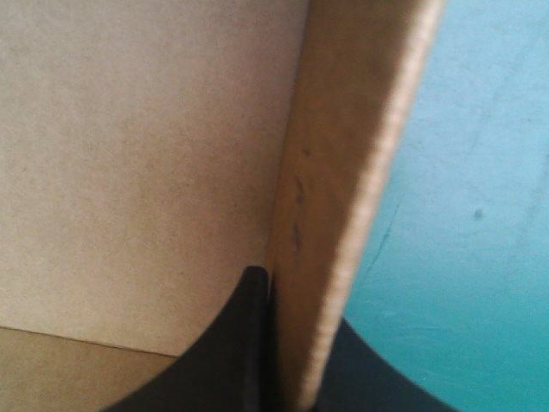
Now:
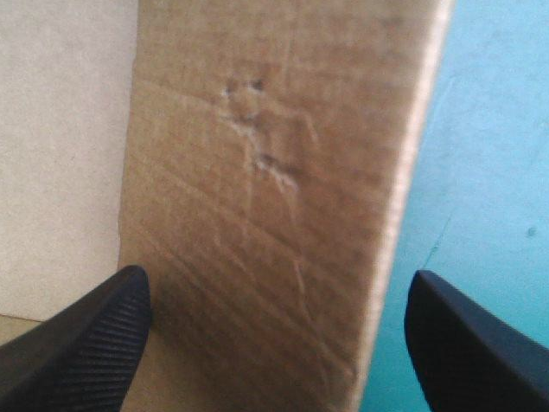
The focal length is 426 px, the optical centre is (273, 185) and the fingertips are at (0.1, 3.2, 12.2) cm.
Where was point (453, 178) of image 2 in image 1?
[398, 167]
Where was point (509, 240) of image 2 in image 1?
[457, 223]
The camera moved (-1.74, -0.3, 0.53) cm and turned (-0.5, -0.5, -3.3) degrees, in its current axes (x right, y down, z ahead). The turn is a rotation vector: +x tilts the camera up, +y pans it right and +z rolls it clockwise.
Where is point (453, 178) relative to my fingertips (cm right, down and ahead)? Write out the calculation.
Match in image 1: (398, 167)
Lens distortion: small
Without the rotation = (398, 167) rotated by (0.5, 0.5, 3.3) degrees = (403, 171)
Disparity in x = 403 - 453 = -50 px
Pixels from centre = 403 - 273 = 130 px
Depth = (focal length * move right - pixels from centre * move ahead) / disparity = (426 * (-1.74) - 130 * 0.53) / (-50) = (-741.24 - 68.9) / (-50) = -810.14 / (-50) = 16.2 cm
Right of the camera = (x - centre x) * depth / focal length = (453 - 273) * 16.2 / 426 = 6.8 cm
Down from the camera = (y - centre y) * depth / focal length = (178 - 185) * 16.2 / 426 = -0.3 cm
Offset = (right, down, depth) - fingertips = (6.8, -0.3, 16.2) - (0.1, 3.2, 12.2) = (6.7, -3.5, 4.0) cm
Is that point where the fingertips would close? no
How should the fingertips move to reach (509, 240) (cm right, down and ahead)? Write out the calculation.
Match in image 1: (457, 223)
Lens distortion: small
Without the rotation = (457, 223) rotated by (0.5, 0.5, 3.3) degrees = (459, 230)
Disparity in x = 459 - 509 = -50 px
Pixels from centre = 459 - 273 = 186 px
Depth = (focal length * move right - pixels from centre * move ahead) / disparity = (426 * (-1.74) - 186 * 0.53) / (-50) = (-741.24 - 98.58) / (-50) = -839.82 / (-50) = 16.8 cm
Right of the camera = (x - centre x) * depth / focal length = (509 - 273) * 16.8 / 426 = 9.3 cm
Down from the camera = (y - centre y) * depth / focal length = (240 - 185) * 16.8 / 426 = 2.2 cm
Offset = (right, down, depth) - fingertips = (9.3, 2.2, 16.8) - (0.1, 3.2, 12.2) = (9.2, -1.0, 4.6) cm
Is that point where the fingertips would close? no
